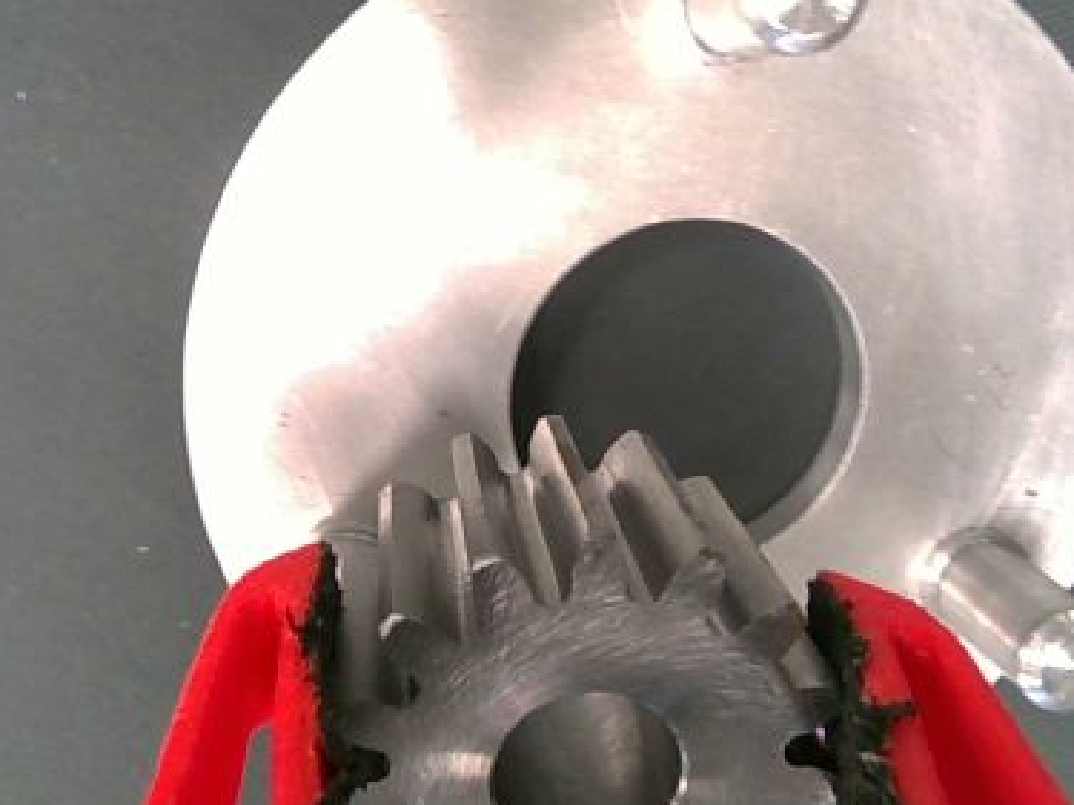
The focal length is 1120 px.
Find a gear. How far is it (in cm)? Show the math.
Position in the image: (582, 666)
Edges: (352, 707), (825, 693)
Size in pixels = sqrt((825 - 352)**2 + (707 - 693)**2) = 473 px
Physical size ~ 3.7 cm
Depth = focal length * physical size / size in pixels = 1120 * 3.7 / 473 = 8.8 cm
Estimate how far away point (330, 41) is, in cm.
13.8
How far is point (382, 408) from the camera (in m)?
0.15
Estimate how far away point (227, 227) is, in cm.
14.1
